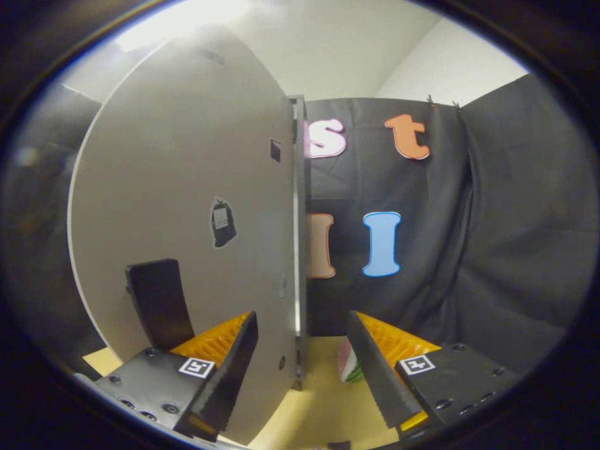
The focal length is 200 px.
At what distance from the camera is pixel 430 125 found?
0.69 meters

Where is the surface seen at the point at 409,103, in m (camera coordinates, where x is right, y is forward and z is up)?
(0.513, 0.710, 0.681)

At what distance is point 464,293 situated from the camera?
25.58 inches

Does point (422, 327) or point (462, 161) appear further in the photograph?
point (422, 327)

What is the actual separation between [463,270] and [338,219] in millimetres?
650

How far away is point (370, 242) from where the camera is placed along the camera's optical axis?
2.649ft

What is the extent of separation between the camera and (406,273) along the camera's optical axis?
0.77 metres

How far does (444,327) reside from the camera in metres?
0.72

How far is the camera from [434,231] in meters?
0.72

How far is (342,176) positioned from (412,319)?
831 millimetres

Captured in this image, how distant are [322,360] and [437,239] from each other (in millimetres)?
730

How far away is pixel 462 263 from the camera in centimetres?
69.8

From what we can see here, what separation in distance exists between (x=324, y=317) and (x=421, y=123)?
1142 mm

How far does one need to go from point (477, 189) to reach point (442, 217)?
237mm

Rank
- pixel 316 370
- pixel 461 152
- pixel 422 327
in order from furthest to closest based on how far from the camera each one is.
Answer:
pixel 422 327 > pixel 461 152 > pixel 316 370

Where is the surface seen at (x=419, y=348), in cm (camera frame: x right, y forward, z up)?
(6.5, 7.8, -7.7)

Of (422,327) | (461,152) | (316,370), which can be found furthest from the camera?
(422,327)

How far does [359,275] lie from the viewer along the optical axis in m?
0.83

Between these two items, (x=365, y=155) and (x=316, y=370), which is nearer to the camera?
(x=316, y=370)

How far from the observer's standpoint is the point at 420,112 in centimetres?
69.7

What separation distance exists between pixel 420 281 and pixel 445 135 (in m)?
0.76

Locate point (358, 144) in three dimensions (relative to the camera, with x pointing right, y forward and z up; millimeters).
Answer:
(248, 796, 400)
